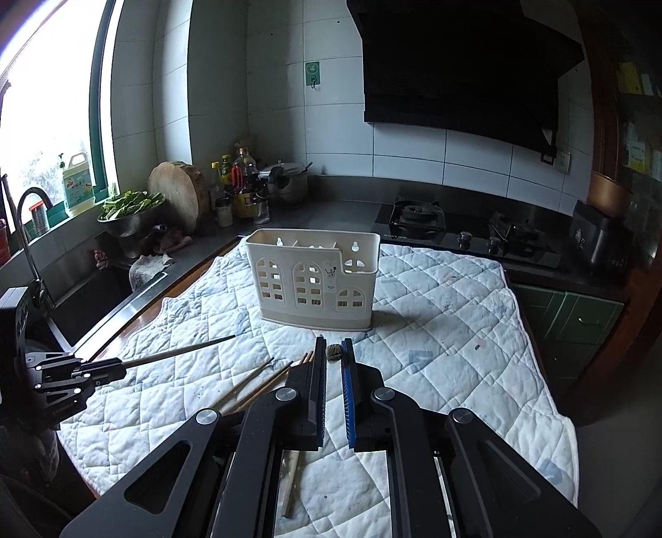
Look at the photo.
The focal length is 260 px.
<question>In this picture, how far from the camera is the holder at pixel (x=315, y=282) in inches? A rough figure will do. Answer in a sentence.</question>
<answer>From where the picture was taken, the holder at pixel (x=315, y=282) is about 14 inches away.</answer>
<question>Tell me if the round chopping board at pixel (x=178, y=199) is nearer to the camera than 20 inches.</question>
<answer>No.</answer>
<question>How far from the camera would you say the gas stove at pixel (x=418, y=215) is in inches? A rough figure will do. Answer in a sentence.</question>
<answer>Relative to the camera, the gas stove at pixel (x=418, y=215) sits at a depth of 33 inches.</answer>
